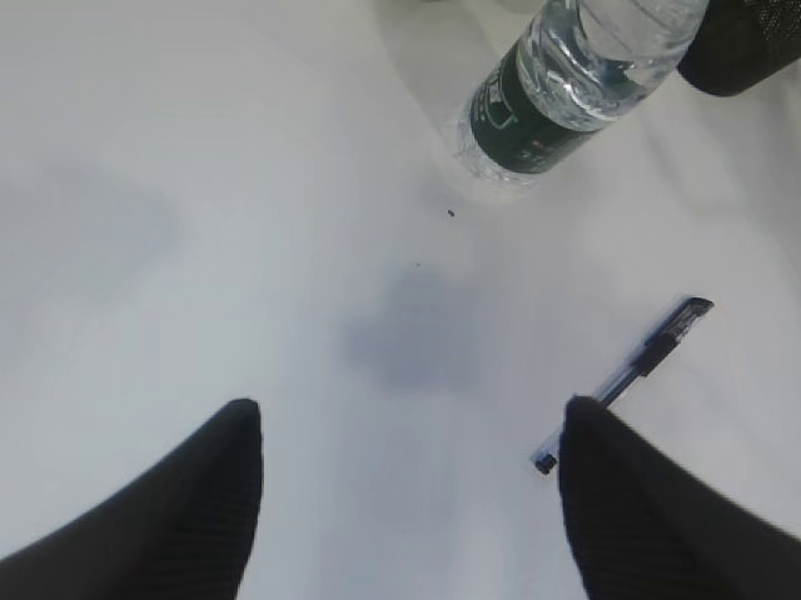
With respect to the fingers, the bottle seen at (588,59) is located on the right.
The camera depth at the bottle seen at (588,59) is 24.5 centimeters.
In the gripper's frame, the bottle seen at (588,59) sits relative to its pointing line, up or down, at 6.6 centimeters up.
